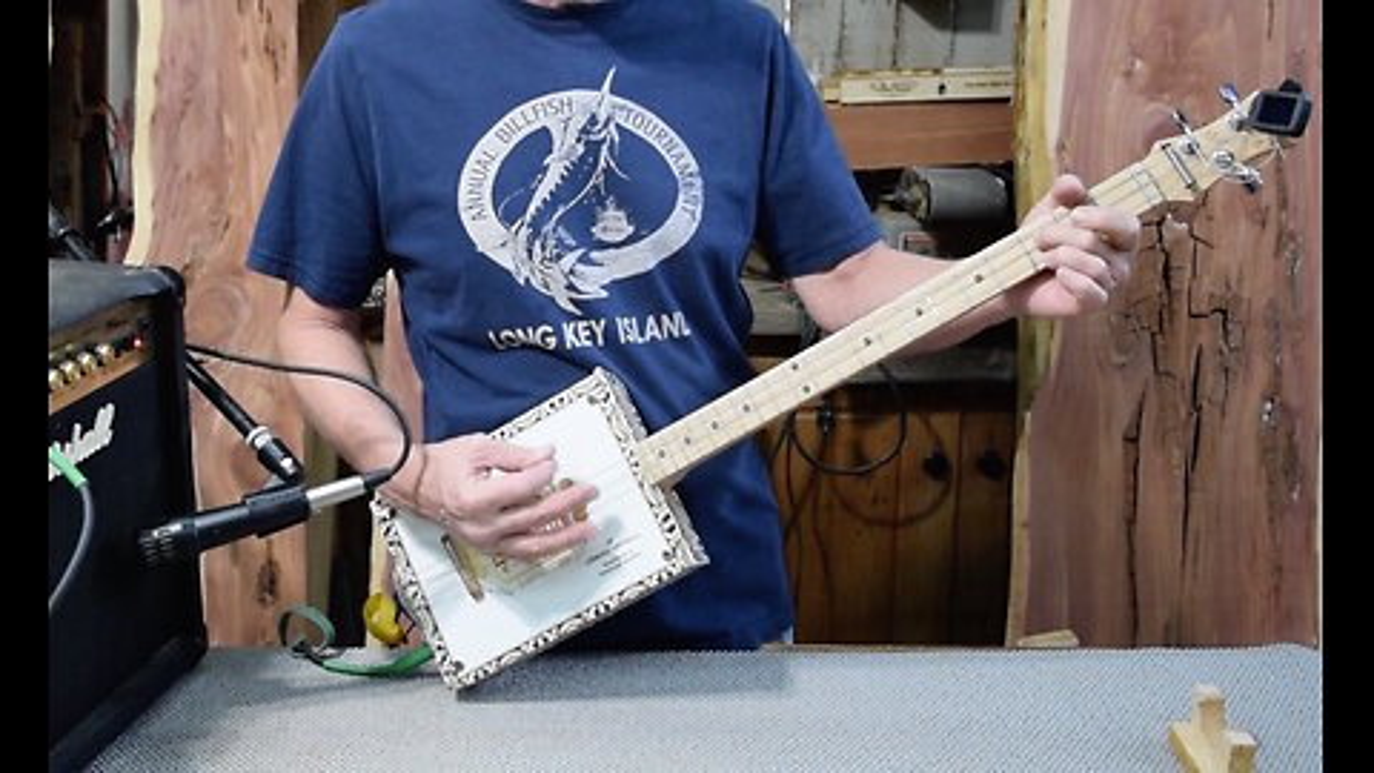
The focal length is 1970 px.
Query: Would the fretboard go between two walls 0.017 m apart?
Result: no
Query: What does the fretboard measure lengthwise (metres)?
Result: 0.49 m
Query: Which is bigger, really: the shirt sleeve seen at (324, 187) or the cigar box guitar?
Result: the cigar box guitar
